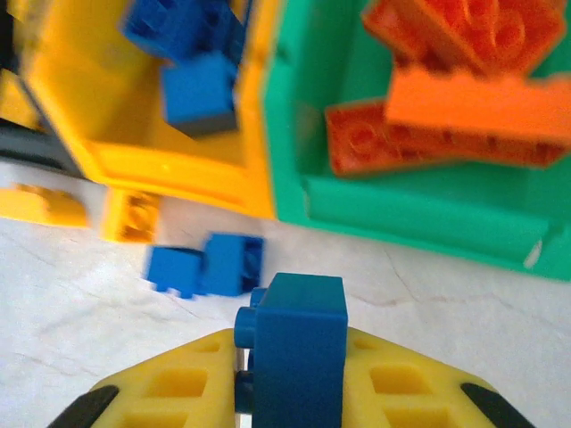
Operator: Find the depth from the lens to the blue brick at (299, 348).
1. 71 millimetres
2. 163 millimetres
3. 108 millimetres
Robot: 1.
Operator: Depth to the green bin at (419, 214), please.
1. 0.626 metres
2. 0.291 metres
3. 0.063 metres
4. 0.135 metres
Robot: 4.
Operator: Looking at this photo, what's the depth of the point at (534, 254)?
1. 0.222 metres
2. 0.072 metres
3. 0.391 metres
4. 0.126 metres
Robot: 4.
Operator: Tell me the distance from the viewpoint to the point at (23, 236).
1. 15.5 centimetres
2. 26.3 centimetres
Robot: 2.
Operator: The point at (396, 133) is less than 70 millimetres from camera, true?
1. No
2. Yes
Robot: 1.
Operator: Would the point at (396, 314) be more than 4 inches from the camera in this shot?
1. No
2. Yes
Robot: 2.
